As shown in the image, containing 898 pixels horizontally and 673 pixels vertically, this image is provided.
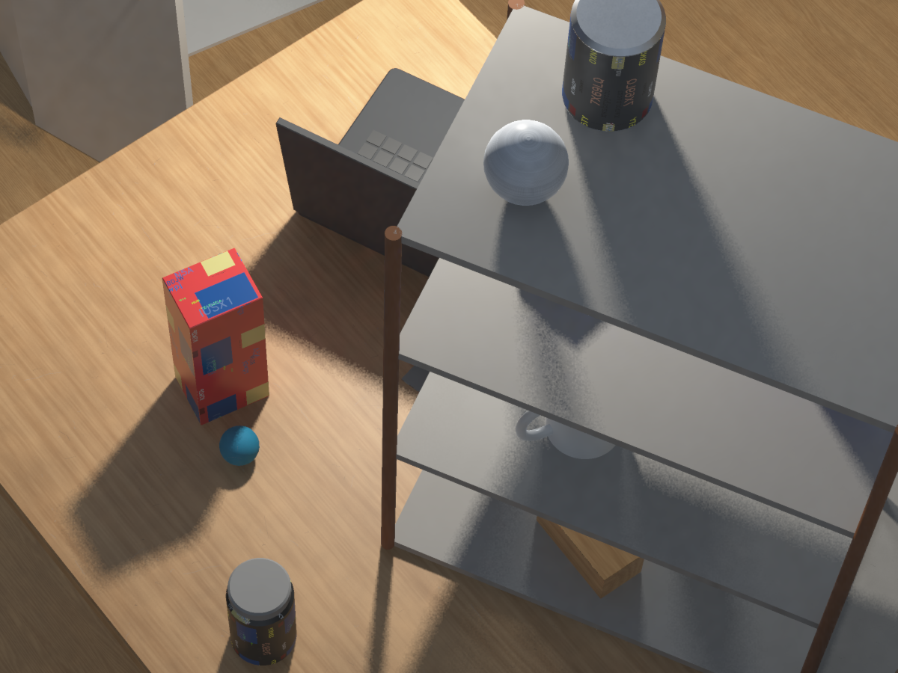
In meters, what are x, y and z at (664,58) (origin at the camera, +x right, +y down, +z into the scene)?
(0.176, -0.228, 2.062)

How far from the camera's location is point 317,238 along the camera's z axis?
2636 millimetres

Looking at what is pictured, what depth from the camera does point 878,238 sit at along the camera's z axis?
1.980 metres

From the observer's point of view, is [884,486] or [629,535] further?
[629,535]

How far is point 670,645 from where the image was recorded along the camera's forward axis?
2.403 metres

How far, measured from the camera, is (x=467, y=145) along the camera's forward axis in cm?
201.3

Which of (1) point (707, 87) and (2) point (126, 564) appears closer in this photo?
(1) point (707, 87)

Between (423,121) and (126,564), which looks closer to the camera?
(126,564)

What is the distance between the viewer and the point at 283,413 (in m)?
2.531

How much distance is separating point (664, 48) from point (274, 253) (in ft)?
3.893

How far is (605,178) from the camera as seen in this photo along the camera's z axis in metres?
2.001

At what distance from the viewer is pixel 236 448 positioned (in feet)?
8.101

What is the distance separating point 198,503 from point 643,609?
0.448 m

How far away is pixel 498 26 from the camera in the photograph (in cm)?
366.4

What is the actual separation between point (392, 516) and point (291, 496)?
0.448 ft

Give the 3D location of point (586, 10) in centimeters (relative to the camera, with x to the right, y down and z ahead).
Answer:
(10.6, -25.3, 194.6)

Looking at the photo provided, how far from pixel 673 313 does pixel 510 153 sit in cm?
17.6
